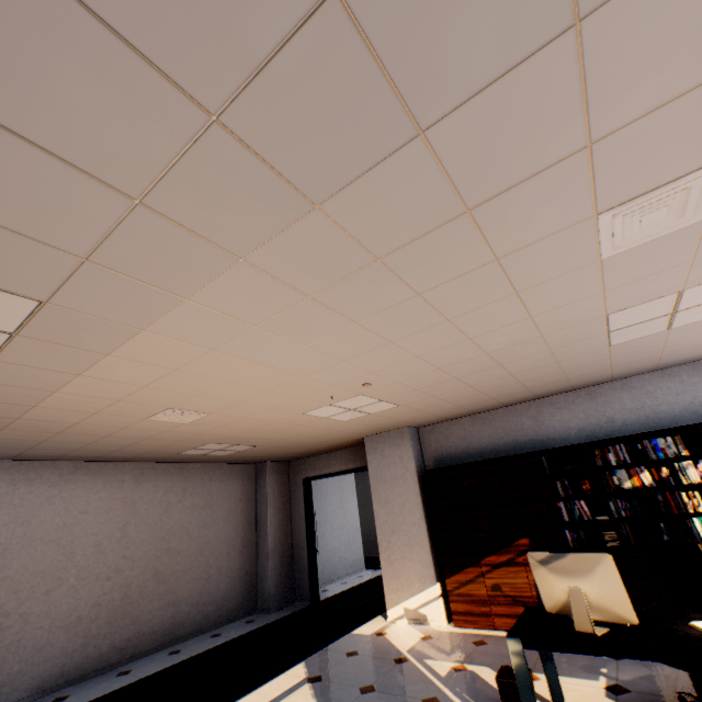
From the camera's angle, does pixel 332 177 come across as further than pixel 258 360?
No

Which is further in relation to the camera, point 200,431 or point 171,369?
point 200,431

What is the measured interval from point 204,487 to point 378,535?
3757mm

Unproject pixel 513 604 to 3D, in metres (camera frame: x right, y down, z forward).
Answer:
(2.22, 3.46, 4.79)

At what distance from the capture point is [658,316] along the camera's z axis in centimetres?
310

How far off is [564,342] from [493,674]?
3571 millimetres

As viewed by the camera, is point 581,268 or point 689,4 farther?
point 581,268

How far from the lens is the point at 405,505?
609 cm

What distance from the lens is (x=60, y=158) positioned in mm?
1194

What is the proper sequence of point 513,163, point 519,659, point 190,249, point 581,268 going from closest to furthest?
point 513,163 < point 190,249 < point 581,268 < point 519,659

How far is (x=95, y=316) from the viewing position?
2.07m

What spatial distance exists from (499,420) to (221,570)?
6.17 meters

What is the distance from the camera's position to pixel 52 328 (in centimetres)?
213

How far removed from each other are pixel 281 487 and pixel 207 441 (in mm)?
3480

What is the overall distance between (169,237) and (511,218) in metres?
1.62

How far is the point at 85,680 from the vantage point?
497 cm

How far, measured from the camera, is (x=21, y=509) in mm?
5055

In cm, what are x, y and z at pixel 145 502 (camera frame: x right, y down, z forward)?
(-373, 275, 636)

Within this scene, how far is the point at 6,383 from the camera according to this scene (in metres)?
2.75

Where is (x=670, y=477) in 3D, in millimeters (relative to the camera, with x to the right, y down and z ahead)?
(3875, 1535, 4254)

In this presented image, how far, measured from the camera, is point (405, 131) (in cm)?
125

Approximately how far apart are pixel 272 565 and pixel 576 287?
26.0 ft

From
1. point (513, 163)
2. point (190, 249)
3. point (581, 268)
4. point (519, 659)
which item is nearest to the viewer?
point (513, 163)
